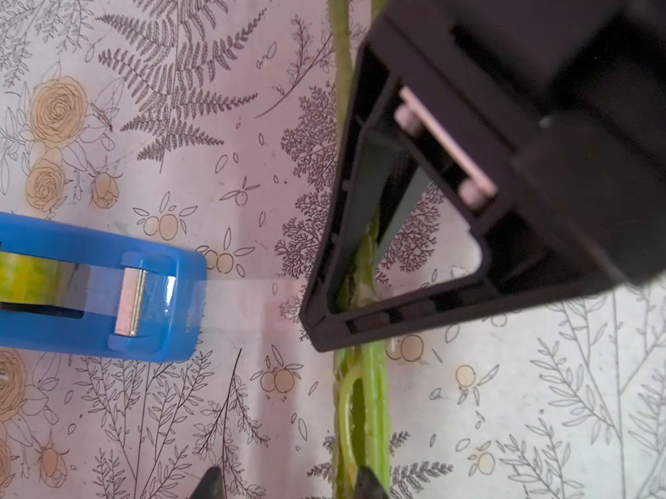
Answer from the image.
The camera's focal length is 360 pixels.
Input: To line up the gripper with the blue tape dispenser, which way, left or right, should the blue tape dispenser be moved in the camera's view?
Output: Right.
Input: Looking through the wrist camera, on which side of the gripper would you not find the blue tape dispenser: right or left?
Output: Right.
